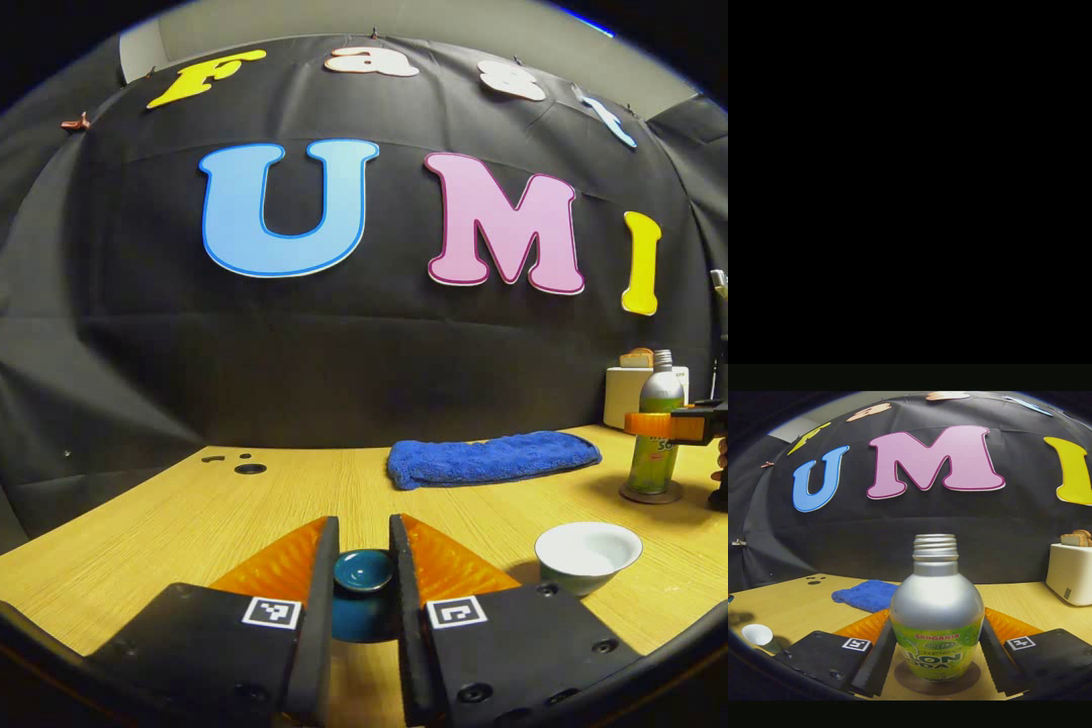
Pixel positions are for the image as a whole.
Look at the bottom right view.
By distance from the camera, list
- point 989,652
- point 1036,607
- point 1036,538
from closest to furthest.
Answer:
point 989,652, point 1036,607, point 1036,538

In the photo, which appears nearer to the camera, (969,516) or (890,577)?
(969,516)

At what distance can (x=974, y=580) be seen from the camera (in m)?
0.431

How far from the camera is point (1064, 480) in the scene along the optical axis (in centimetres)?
24.4

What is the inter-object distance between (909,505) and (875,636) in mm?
376

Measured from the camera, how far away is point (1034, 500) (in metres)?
0.302

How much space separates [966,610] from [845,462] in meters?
0.567

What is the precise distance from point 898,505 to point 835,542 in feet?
0.919

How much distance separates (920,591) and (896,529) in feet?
1.208

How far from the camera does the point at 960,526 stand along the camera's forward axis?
0.389m

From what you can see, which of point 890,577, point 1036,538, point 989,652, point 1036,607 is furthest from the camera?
point 890,577

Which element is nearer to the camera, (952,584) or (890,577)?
(952,584)

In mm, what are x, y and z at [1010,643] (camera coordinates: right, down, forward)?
(53, 63, 61)

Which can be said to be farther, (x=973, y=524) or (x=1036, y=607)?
(x=973, y=524)

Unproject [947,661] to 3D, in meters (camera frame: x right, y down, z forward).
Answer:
(0.023, 0.097, 0.086)

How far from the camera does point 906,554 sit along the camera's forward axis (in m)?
0.460

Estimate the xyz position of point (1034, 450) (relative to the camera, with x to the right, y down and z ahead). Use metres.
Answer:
(0.315, -0.306, 0.257)

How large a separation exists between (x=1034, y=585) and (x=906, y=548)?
16.13 inches

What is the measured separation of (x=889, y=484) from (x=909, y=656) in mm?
433

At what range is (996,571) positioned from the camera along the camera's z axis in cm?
39.8

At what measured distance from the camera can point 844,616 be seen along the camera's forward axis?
1.005 feet

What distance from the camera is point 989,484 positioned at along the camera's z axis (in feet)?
1.087

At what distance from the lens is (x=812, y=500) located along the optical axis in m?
0.493
